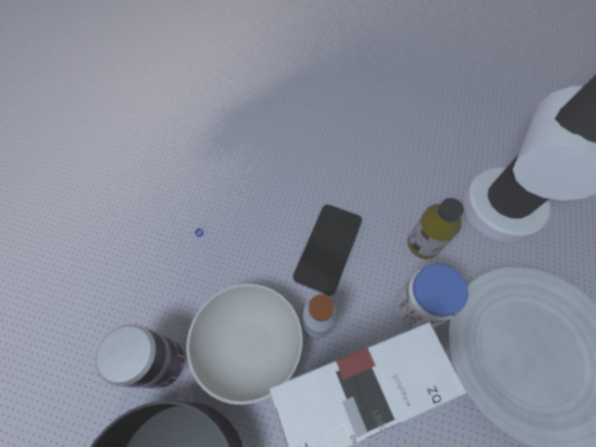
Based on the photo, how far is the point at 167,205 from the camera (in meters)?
0.62

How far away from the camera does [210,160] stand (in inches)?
26.04

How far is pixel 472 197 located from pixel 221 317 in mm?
432

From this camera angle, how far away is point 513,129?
0.69 metres

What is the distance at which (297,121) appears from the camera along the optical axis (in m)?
0.70

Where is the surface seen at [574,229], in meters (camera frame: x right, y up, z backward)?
(0.452, -0.010, -0.596)

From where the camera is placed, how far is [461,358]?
1.627 ft

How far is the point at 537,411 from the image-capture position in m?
0.48

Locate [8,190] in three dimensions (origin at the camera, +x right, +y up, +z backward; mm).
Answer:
(-506, 58, -637)

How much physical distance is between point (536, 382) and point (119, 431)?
538 mm

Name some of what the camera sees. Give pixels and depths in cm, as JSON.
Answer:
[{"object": "bottle", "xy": [318, 317], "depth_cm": 42.6}, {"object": "plate", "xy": [529, 356], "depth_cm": 50.8}, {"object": "phone", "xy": [328, 250], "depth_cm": 57.5}]

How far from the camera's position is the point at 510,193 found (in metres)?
0.53

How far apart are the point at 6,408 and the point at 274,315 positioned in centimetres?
37.8

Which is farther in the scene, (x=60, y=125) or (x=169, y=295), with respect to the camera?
(x=60, y=125)

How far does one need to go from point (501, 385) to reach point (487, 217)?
0.24 m

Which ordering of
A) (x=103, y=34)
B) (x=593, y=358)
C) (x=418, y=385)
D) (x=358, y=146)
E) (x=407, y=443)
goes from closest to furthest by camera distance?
(x=418, y=385) → (x=407, y=443) → (x=593, y=358) → (x=358, y=146) → (x=103, y=34)

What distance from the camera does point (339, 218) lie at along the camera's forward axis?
599mm

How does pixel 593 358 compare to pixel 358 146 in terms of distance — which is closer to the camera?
pixel 593 358
